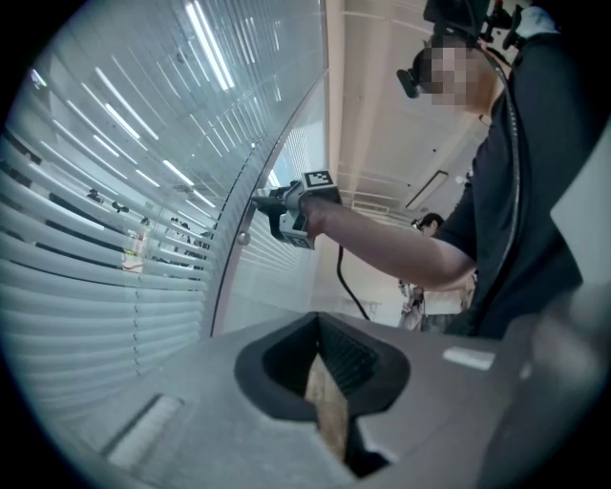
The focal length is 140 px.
Would you say the surface at (392, 160) sits under 1 metre away from the camera? Answer: No.
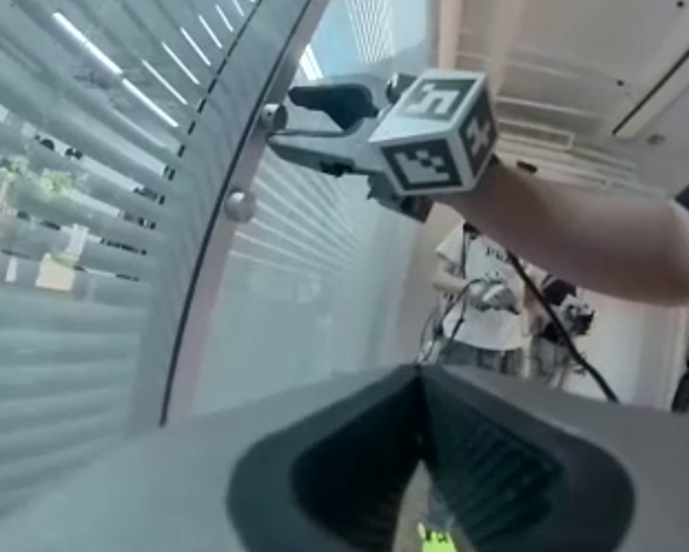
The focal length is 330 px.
Would you say the surface at (386, 442) sits under 0.04 metres away from the camera? Answer: No.
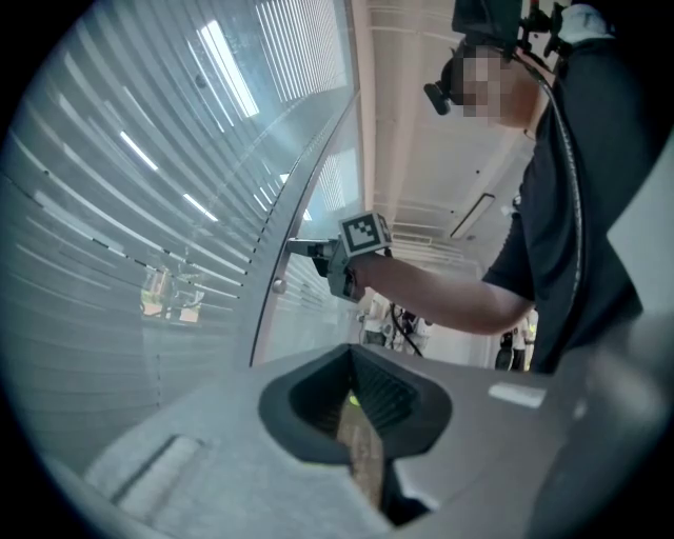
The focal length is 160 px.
Would you say the surface at (437, 243) sits under 2 metres away from the camera? Answer: No.
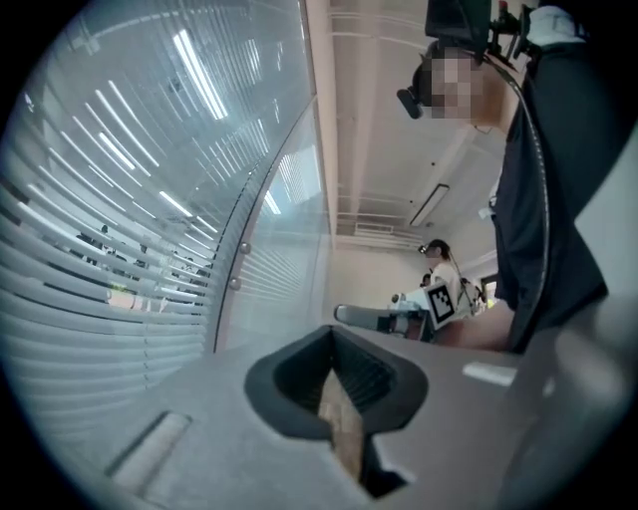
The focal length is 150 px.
Would you say the surface at (341, 317) sits under 0.1 metres away from the camera? Answer: No.
